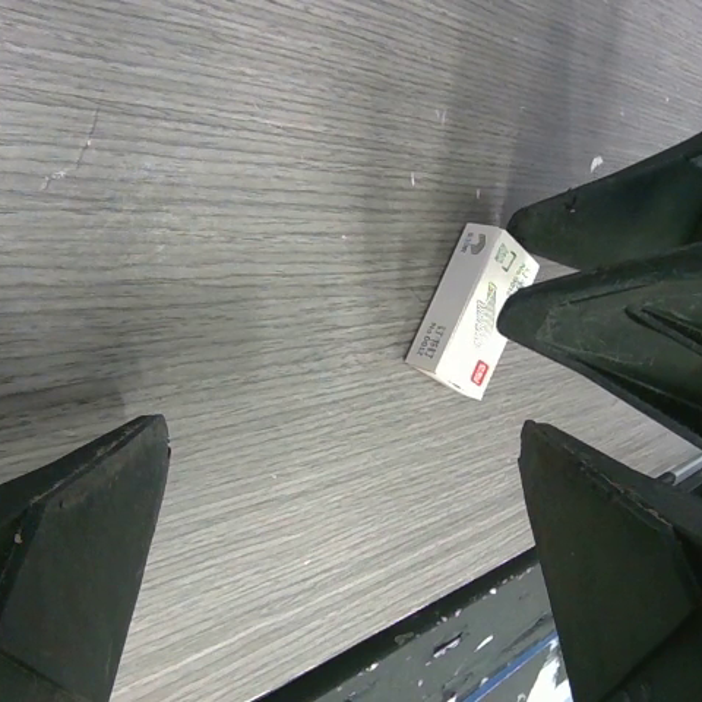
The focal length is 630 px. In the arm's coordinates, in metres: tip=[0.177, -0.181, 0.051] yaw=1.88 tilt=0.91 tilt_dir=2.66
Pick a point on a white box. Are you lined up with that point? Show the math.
White box: pixel (492, 269)
Where the gripper would land if lowered vertically: (245, 388)
Error right in the image ≈ 0.088 m
Error up in the image ≈ 0.026 m
Image right, in the arm's axes = (cos(yaw), sin(yaw)) = (cos(1.88), sin(1.88)) = (-0.304, 0.953)
Image up, in the arm's axes = (-sin(yaw), cos(yaw)) = (-0.953, -0.304)
Move = error right × image right + error up × image up = 0.088 × (-0.304, 0.953) + 0.026 × (-0.953, -0.304) = (-0.052, 0.076) m
New position = tip + move = (0.177, -0.181) + (-0.052, 0.076) = (0.125, -0.105) m
Length of the move = √((-0.052)² + 0.076²) = 0.092 m
Lined up (within 0.02 m)? 0.092 ≥ 0.02, so no
